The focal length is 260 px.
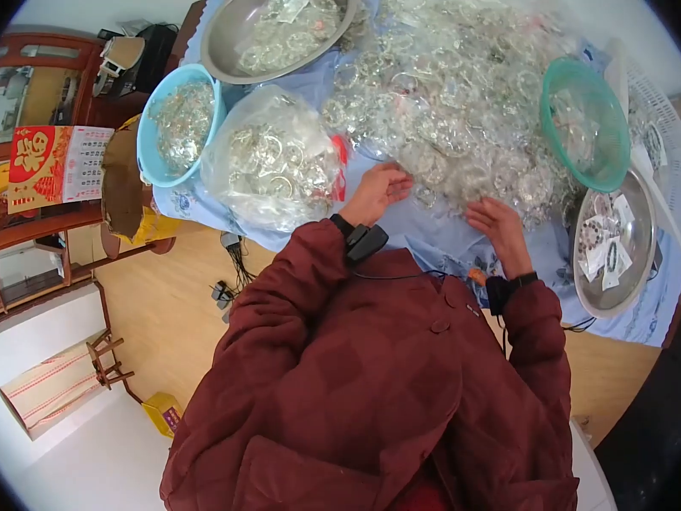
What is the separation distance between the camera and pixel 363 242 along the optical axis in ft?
1.19

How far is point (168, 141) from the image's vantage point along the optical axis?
20.41 inches

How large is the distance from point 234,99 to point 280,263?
35.3 centimetres

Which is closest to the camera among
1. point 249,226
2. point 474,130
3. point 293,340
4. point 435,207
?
point 293,340

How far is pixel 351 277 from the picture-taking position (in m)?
0.38

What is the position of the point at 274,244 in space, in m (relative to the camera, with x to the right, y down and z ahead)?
(-0.149, -0.025, 0.577)

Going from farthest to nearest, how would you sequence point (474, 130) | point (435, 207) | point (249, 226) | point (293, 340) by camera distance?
1. point (249, 226)
2. point (435, 207)
3. point (474, 130)
4. point (293, 340)

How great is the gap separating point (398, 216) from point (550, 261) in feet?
1.23

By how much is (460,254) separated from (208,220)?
612 mm

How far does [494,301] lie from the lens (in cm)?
38.6

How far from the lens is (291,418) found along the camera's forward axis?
5.95 inches

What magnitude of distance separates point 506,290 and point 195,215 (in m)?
0.74

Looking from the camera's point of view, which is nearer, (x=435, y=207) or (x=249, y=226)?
(x=435, y=207)

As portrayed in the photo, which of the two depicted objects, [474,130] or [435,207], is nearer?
[474,130]

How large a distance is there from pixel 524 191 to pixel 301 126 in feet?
1.52

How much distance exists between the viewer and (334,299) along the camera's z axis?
385mm

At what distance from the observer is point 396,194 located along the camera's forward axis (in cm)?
46.9

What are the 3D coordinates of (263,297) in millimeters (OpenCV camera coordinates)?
(-100, 55, 329)

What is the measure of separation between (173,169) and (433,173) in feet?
2.03

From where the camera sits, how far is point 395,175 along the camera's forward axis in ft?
1.41

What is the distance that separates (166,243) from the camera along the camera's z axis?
5.027 feet

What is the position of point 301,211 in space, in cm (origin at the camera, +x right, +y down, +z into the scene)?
(-8.2, -9.4, 54.5)
